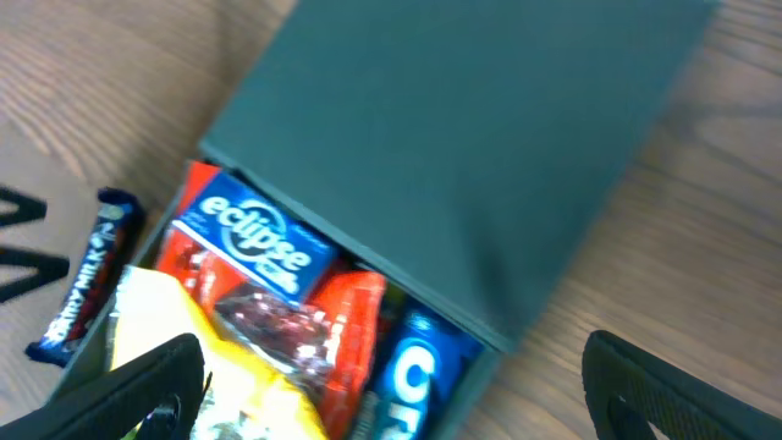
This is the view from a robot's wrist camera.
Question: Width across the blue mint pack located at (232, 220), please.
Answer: 4 cm

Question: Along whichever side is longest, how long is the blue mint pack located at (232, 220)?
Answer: 8 cm

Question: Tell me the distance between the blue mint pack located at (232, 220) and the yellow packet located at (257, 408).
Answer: 10 cm

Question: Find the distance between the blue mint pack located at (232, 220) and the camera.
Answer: 20 cm

